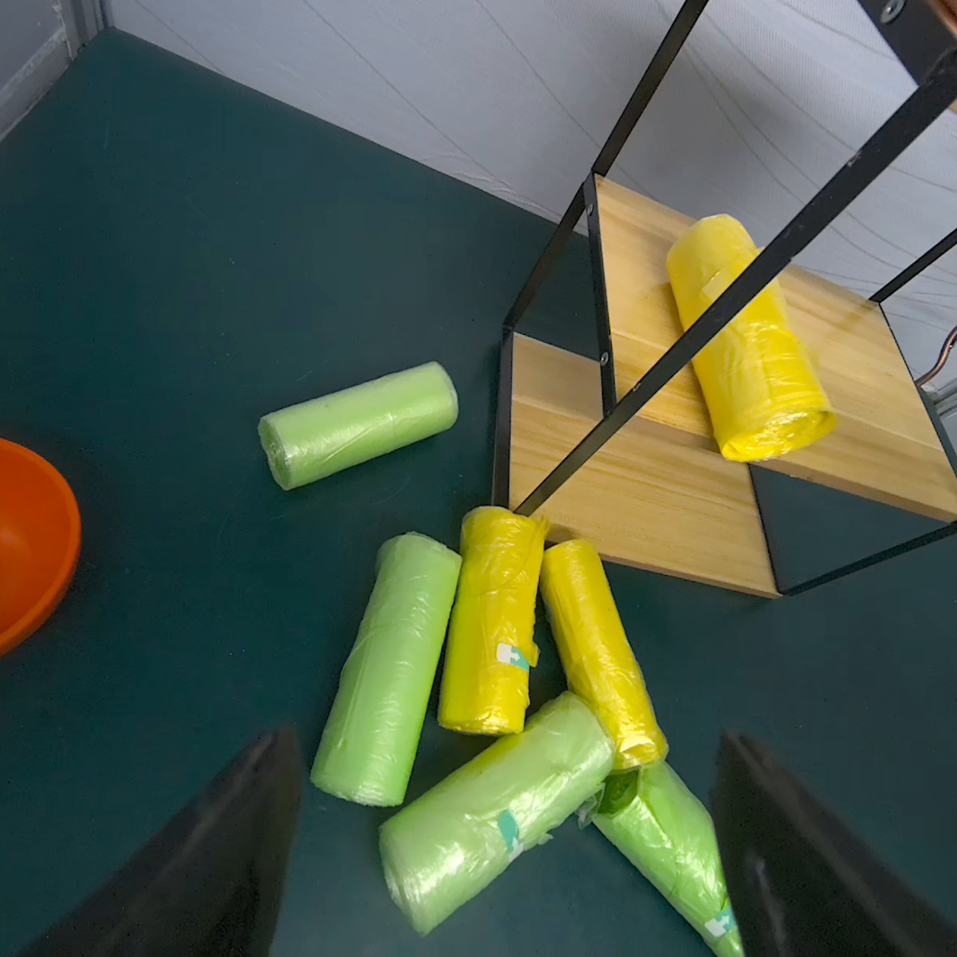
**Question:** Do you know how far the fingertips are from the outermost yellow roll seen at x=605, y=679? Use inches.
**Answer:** My estimate: 10.5in.

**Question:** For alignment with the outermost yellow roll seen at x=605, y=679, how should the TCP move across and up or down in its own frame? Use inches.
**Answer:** Shift 2.4in to the right and 7.2in down.

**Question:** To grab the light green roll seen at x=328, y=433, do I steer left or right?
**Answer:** Going by the photo, left.

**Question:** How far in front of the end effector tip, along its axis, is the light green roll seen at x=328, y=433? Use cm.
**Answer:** 26.5cm or so.

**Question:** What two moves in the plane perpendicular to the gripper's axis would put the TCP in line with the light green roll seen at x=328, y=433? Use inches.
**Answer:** Move the gripper 4.8in to the left and 2.2in down.

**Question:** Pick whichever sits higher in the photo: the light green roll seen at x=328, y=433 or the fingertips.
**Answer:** The light green roll seen at x=328, y=433 is higher in the photo.

